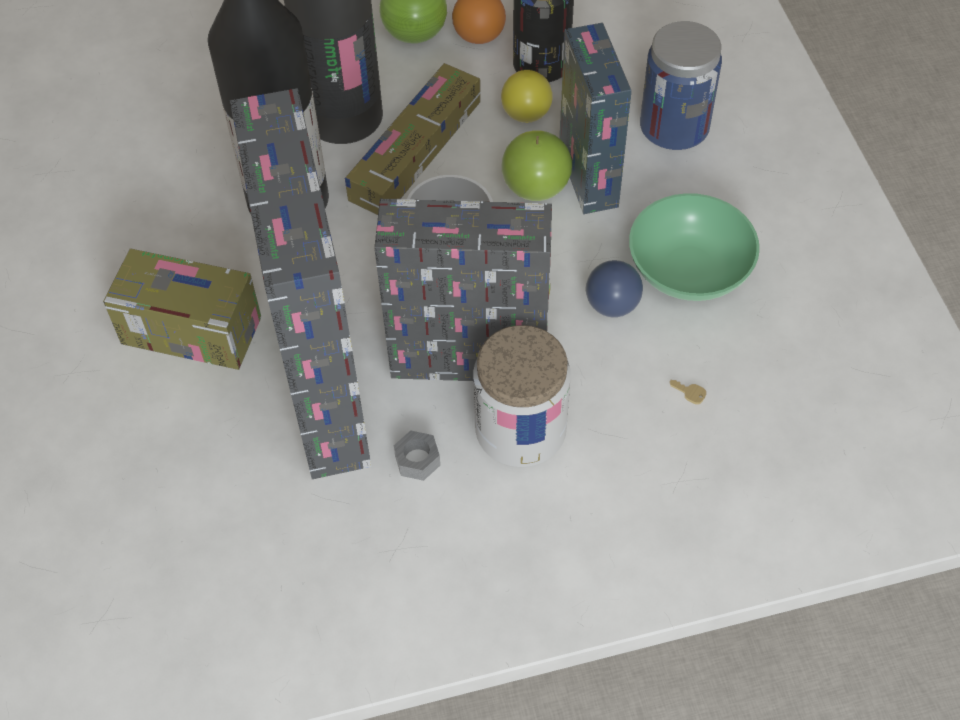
The depth of the nut at pixel 412,444 is 1.29m.
As the crow flies, the box at pixel 183,308 to the spot at 476,217 is 0.31m.
The camera sees the box at pixel 183,308 at a depth of 1.30m.
Given the spot at 163,612 and the jar at pixel 680,85, the farther one from the lens is the jar at pixel 680,85.
When the spot at 557,62 and the spot at 348,462 are compared by distance to the camera, the closer is the spot at 348,462.
From where the picture was taken, the spot at 471,98 is about 1.51m away.
From the look of it, the spot at 476,217 is 1.18m from the camera.
The spot at 379,412 is at a depth of 1.32m.
